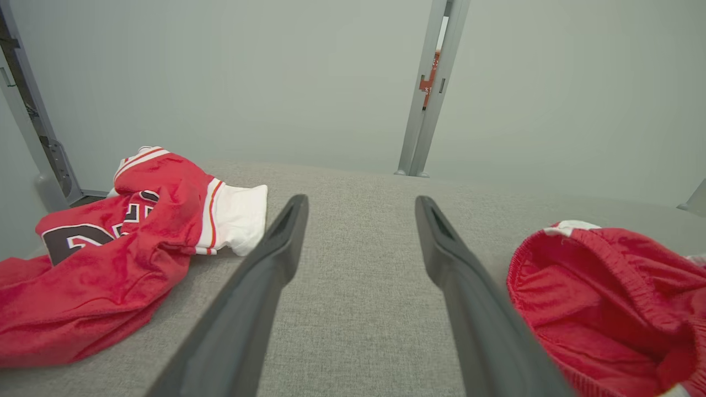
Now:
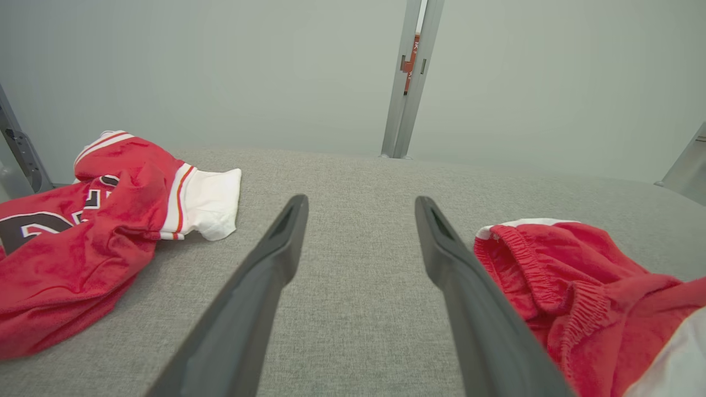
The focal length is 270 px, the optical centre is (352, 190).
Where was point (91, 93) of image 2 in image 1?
[123, 105]
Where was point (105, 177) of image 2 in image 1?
[144, 192]
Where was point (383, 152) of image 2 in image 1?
[399, 168]
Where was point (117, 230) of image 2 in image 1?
[159, 246]
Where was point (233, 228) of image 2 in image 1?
hidden
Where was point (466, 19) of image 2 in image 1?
[486, 40]
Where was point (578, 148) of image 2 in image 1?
[599, 168]
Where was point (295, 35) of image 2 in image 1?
[319, 54]
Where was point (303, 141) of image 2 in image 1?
[321, 156]
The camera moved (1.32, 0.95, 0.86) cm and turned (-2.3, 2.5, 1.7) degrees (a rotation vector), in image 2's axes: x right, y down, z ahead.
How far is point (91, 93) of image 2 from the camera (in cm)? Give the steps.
Same point in image 1: (123, 105)
Lens distortion: too large to triangulate
Depth by eye ≈ 61.9 cm
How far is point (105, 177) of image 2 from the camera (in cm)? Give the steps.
Same point in image 1: (144, 192)
Lens distortion: too large to triangulate
Depth by eye ≈ 22.7 cm
